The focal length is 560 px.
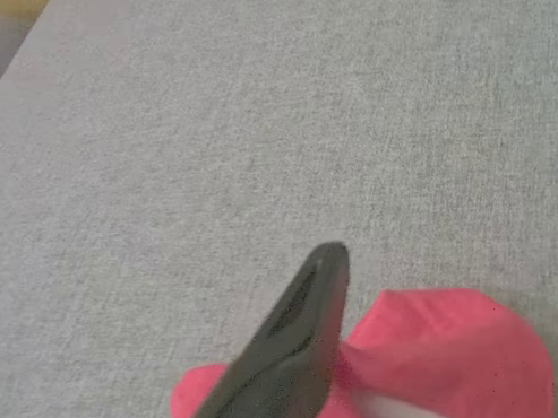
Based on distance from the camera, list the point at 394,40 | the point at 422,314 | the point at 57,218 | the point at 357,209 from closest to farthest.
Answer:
the point at 422,314, the point at 357,209, the point at 394,40, the point at 57,218

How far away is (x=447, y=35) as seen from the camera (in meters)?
0.206

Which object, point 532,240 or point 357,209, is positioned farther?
point 357,209

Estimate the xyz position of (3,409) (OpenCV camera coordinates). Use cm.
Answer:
(-8.9, 6.8, 21.6)

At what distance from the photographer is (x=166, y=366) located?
7.38 inches

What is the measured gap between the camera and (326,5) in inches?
9.85

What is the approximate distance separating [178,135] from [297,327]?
0.175 meters

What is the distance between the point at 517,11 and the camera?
0.646 ft

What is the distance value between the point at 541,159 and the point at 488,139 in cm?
2.0

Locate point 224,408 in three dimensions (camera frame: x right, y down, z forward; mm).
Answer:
(-6, 25, 75)

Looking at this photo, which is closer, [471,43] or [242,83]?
[471,43]

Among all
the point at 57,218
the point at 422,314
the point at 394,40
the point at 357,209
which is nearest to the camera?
the point at 422,314

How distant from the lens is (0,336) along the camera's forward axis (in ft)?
0.784

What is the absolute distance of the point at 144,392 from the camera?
187 mm

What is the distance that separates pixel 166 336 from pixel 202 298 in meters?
0.016

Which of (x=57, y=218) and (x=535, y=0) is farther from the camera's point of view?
(x=57, y=218)

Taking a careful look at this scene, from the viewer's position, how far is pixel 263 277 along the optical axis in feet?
0.612

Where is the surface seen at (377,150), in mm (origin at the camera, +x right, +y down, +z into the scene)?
(33, -20, 192)

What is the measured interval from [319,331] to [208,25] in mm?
231

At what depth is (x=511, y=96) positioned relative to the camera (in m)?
0.178

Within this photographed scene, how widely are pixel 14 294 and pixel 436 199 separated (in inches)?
6.68

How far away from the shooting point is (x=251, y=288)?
0.186m

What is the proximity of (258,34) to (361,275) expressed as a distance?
139 mm
